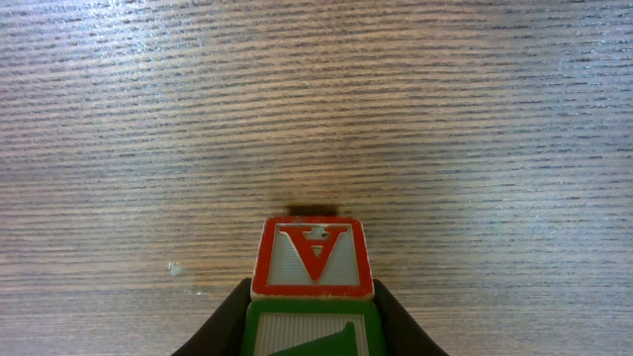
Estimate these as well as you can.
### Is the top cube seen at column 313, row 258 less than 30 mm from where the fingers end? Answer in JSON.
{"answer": true}

